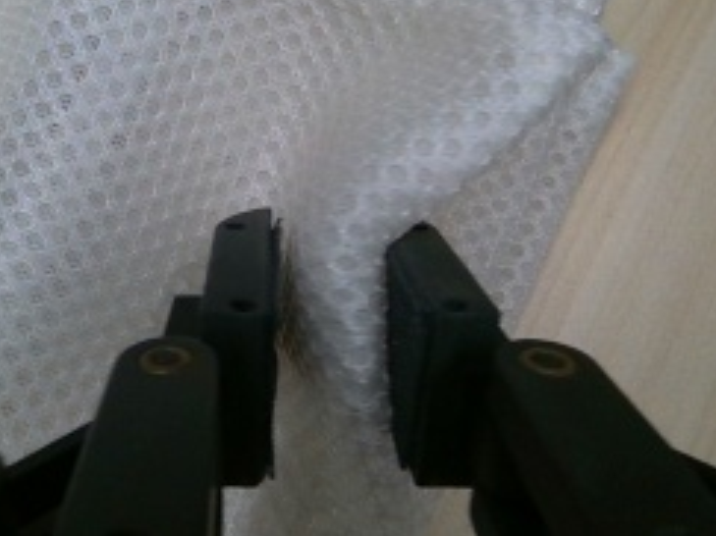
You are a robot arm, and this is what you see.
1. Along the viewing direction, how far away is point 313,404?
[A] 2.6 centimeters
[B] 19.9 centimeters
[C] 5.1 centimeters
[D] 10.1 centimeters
[D] 10.1 centimeters
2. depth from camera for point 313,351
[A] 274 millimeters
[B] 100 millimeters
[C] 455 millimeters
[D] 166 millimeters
[B] 100 millimeters
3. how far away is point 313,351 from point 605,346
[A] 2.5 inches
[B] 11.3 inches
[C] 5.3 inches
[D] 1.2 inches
[A] 2.5 inches
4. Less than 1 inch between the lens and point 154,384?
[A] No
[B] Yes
[A] No
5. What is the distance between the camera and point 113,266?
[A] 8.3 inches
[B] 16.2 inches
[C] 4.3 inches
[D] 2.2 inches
[C] 4.3 inches
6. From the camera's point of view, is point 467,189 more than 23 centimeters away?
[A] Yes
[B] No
[B] No
